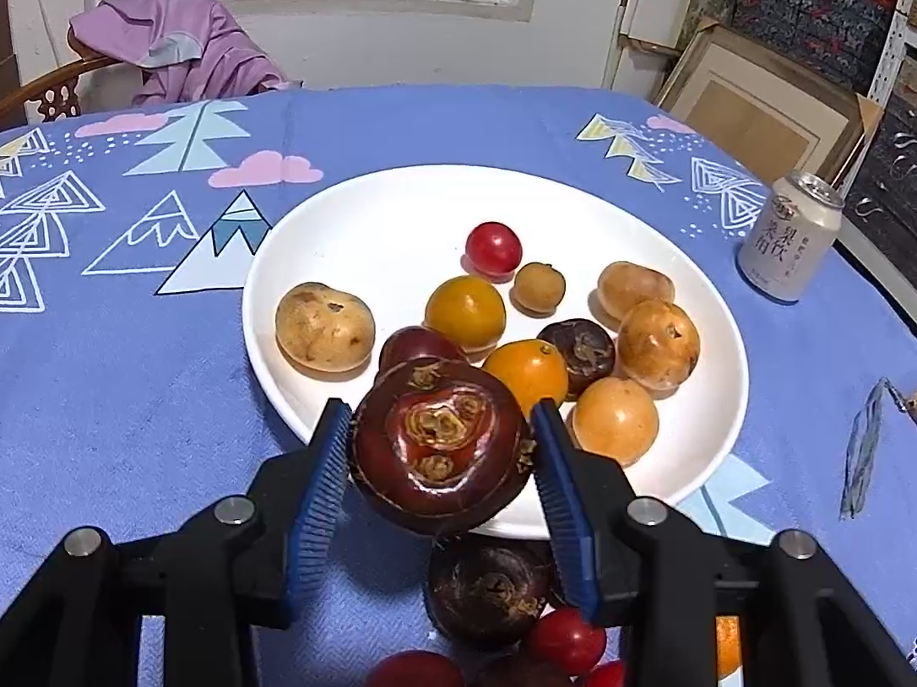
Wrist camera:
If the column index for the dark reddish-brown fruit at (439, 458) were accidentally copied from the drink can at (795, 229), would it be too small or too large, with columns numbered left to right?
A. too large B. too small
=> A. too large
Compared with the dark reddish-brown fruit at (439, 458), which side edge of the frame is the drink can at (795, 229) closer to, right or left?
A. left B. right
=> B. right
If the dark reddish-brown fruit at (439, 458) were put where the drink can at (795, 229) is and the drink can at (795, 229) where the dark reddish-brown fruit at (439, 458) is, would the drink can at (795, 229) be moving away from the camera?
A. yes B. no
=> B. no
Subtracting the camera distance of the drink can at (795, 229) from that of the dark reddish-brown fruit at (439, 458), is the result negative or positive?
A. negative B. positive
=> A. negative
